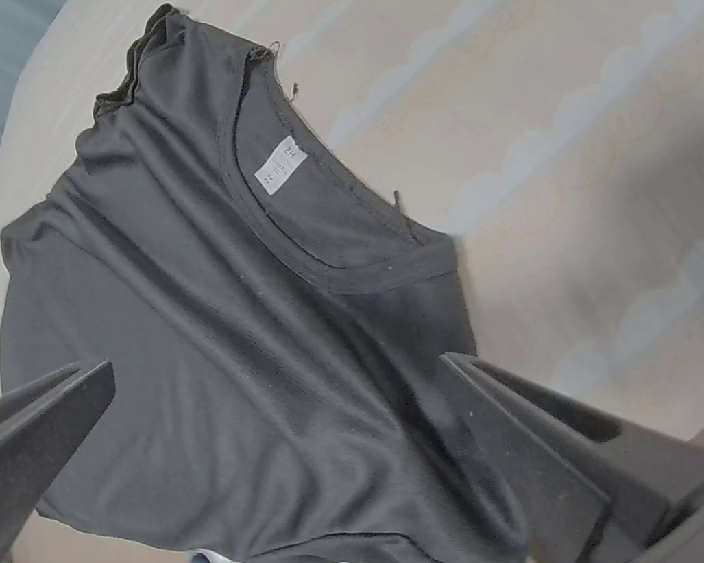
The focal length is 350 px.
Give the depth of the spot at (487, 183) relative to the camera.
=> 145 mm from the camera.
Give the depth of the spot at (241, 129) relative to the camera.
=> 210 mm from the camera.
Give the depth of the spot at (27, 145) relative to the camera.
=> 497 mm from the camera.
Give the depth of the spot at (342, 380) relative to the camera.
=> 162 mm from the camera.
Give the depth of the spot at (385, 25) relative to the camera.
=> 169 mm from the camera.
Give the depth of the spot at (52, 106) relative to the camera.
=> 446 mm from the camera.
